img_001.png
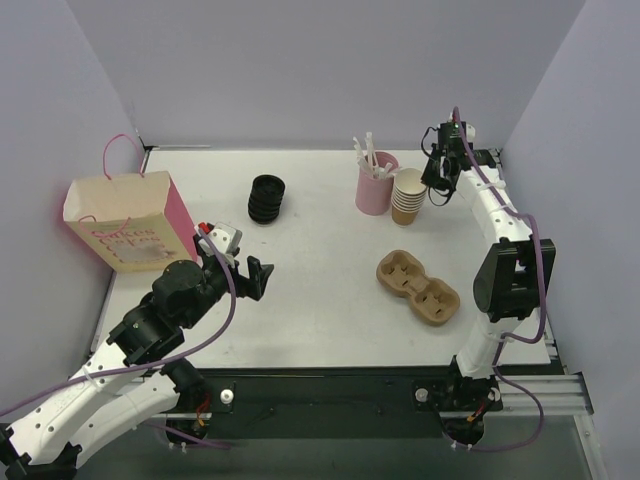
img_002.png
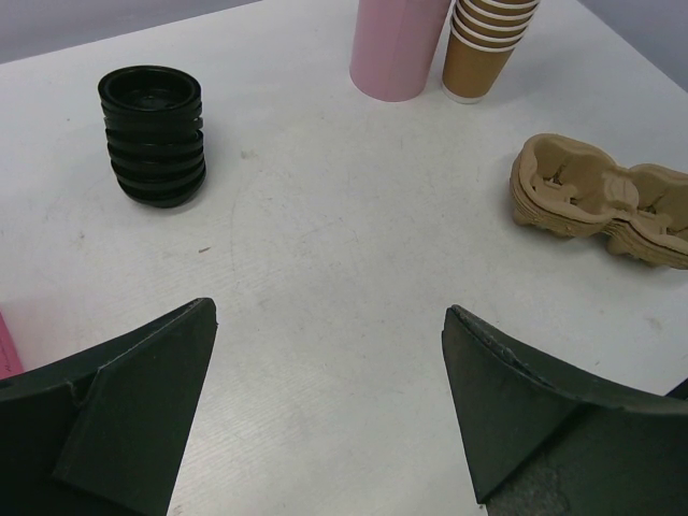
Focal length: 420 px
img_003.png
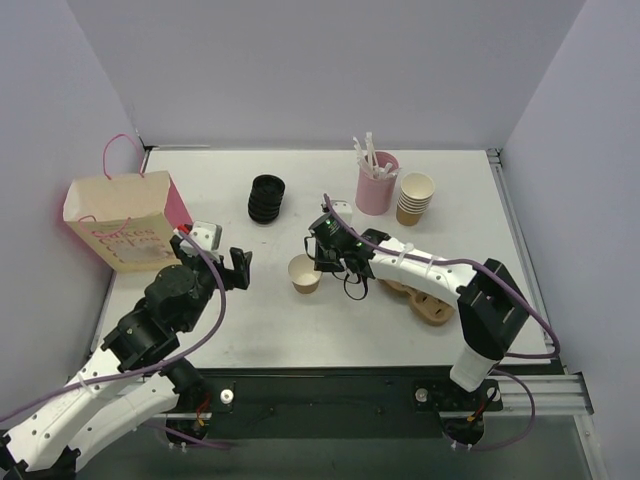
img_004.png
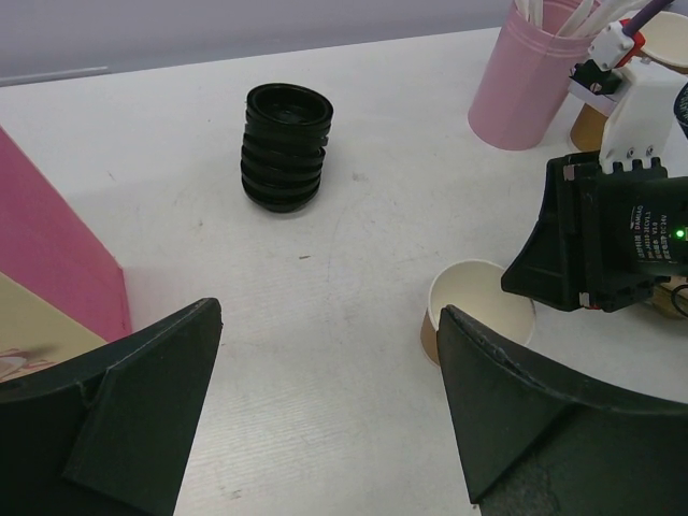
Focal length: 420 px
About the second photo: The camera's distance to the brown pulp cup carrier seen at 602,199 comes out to 43.0 centimetres.
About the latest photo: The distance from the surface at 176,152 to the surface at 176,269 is 16.7 centimetres.
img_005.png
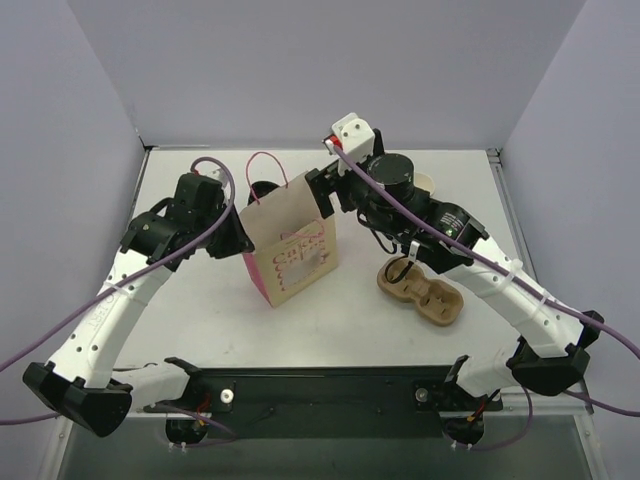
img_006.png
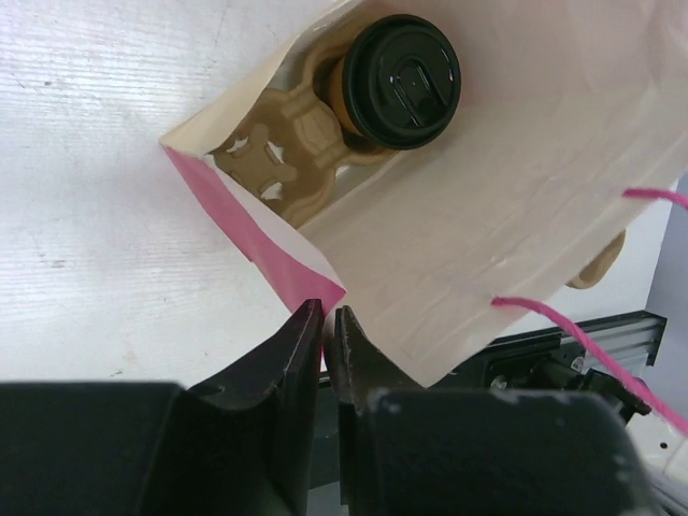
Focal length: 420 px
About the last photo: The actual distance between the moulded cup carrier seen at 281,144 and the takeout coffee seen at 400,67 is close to 10.6 centimetres.
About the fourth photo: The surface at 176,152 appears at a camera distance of 52.1 centimetres.
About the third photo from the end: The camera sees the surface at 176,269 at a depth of 44.2 centimetres.
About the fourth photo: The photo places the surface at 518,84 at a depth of 47.7 centimetres.
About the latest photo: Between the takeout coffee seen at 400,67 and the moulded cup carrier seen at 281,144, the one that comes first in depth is the takeout coffee.
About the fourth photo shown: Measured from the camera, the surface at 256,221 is 47.6 centimetres away.
